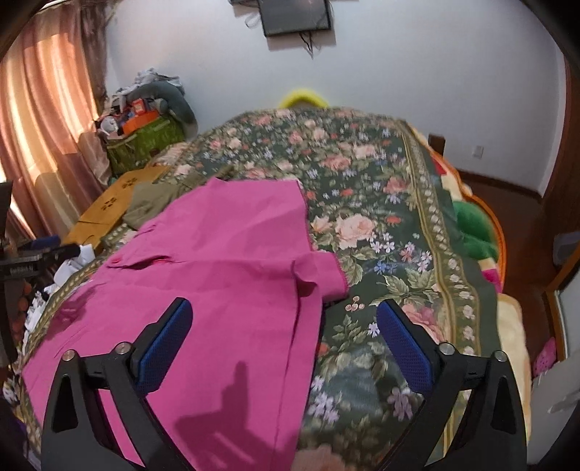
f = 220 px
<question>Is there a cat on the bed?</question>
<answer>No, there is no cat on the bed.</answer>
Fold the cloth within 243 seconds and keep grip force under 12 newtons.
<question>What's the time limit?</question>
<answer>243 seconds</answer>
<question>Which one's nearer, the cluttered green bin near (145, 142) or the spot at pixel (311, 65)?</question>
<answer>spot at pixel (311, 65)</answer>
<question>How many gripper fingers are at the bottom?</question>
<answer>There are two gripper fingers.</answer>
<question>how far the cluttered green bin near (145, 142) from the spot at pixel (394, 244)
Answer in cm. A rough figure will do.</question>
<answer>164</answer>
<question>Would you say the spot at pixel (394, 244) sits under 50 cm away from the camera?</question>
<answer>yep</answer>
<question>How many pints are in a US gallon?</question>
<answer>There are eight pints in a US gallon.</answer>
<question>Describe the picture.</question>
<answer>A robot gripper faces a bed with a dark floral cover and a crumpled pink cloth, in a bedroom with pale walls and a curtain on the left.</answer>
